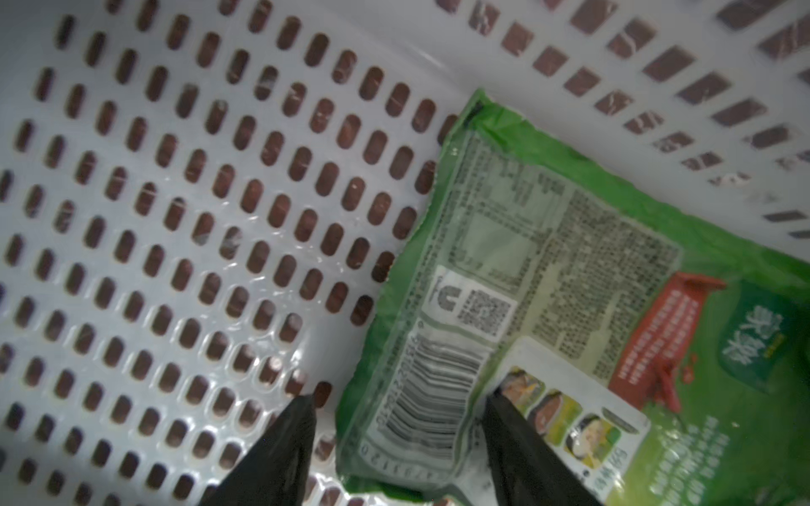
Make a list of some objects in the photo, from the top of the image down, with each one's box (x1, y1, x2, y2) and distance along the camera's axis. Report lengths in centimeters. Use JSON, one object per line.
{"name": "white plastic basket", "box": [0, 0, 810, 506], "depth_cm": 9.0}
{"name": "green food package", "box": [336, 91, 810, 506], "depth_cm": 9.5}

